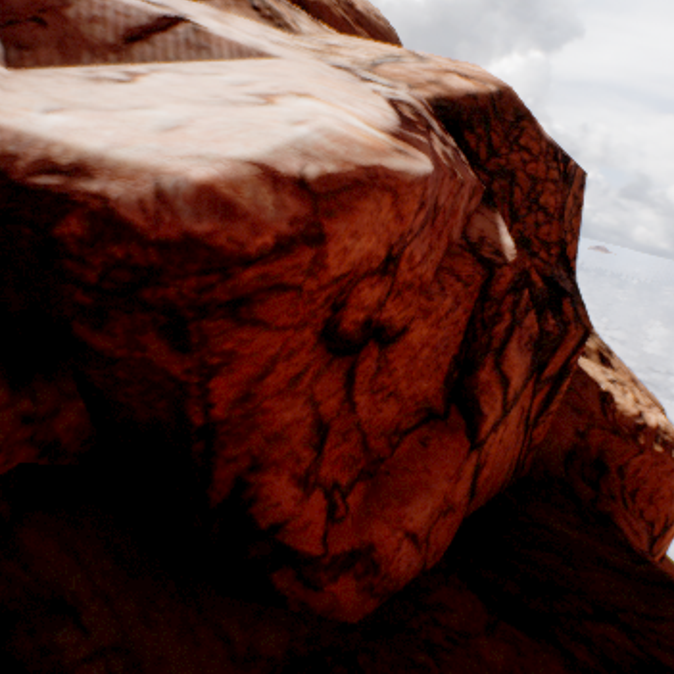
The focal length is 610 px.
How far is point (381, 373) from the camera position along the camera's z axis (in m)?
7.90

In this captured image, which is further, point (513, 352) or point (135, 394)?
point (513, 352)

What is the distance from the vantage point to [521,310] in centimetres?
1003

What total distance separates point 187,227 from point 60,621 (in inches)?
146

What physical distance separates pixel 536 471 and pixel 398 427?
8164 mm

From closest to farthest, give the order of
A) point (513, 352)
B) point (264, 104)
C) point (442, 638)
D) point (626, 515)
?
point (264, 104), point (442, 638), point (513, 352), point (626, 515)

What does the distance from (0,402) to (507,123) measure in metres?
10.1

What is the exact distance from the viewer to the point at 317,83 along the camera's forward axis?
8.35 metres

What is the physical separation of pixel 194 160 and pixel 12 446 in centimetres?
311

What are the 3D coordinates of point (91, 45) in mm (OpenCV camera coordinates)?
(-3374, -4057, 8269)

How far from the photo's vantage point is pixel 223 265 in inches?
207

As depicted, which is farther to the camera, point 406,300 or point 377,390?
point 377,390

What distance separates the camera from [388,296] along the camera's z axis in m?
7.07

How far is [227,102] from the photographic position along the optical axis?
22.7ft

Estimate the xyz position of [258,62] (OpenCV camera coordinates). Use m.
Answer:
(-1.23, -4.36, 9.33)

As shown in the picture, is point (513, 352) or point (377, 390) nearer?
point (377, 390)

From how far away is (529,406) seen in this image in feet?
39.2

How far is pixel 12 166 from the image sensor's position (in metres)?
5.87

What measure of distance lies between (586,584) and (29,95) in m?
10.4

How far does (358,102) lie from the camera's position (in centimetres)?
794

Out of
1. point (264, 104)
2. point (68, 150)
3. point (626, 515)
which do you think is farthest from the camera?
point (626, 515)

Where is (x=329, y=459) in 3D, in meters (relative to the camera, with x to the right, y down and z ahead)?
(-0.07, 1.42, 7.61)

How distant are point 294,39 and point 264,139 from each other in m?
7.66
